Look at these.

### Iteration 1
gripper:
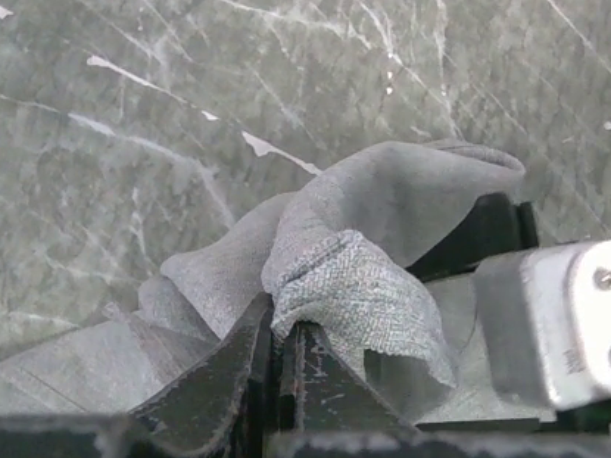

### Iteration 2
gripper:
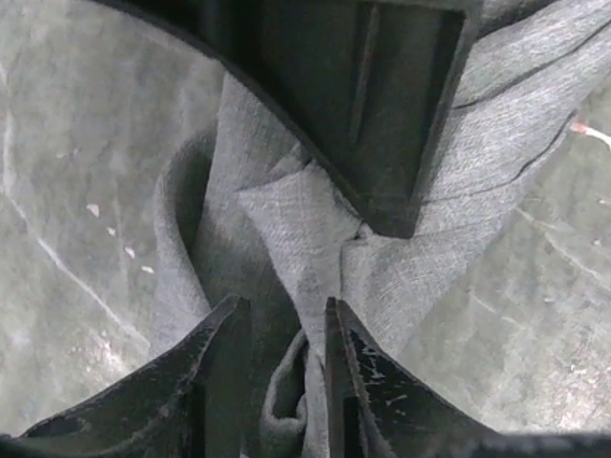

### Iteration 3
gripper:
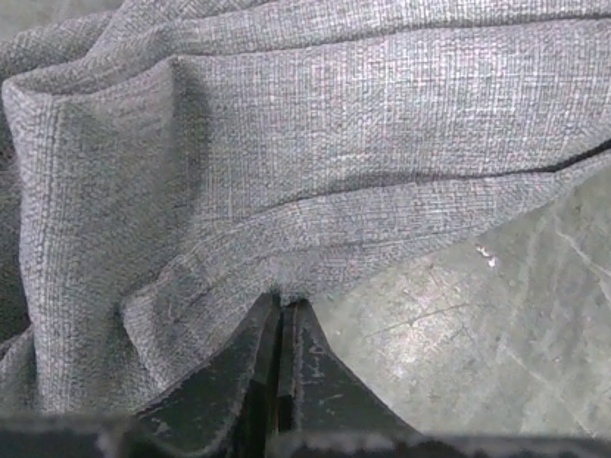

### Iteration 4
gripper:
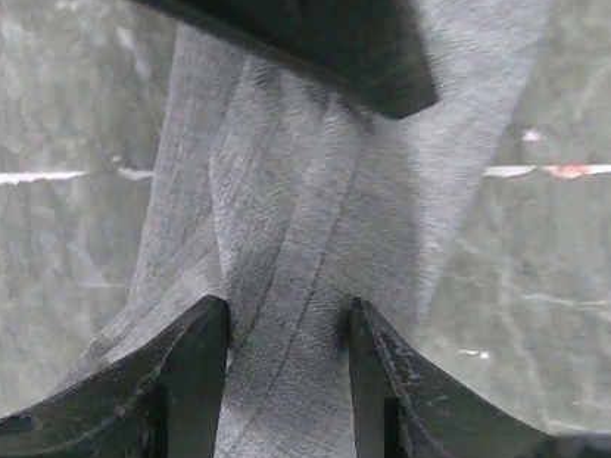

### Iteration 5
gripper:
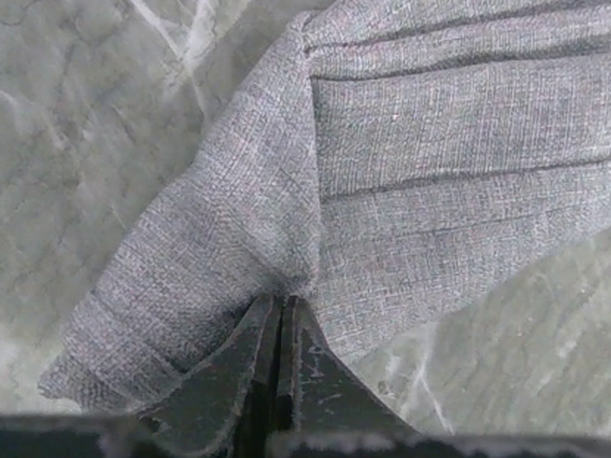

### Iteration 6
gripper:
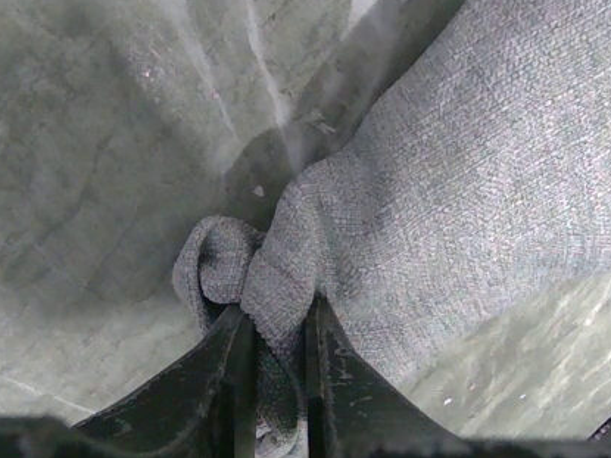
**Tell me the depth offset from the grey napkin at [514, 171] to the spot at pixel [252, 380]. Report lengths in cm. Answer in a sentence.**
That's about -2.7cm.

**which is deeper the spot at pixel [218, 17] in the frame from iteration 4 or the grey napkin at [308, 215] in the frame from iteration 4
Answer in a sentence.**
It's the grey napkin at [308, 215] in the frame from iteration 4.

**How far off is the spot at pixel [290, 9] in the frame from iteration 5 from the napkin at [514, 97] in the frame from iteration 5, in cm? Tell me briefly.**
approx 6.1cm

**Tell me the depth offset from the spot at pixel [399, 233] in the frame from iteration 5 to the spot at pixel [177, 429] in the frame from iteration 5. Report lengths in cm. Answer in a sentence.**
My estimate is -8.9cm.

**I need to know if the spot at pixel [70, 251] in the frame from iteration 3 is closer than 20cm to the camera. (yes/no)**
Yes

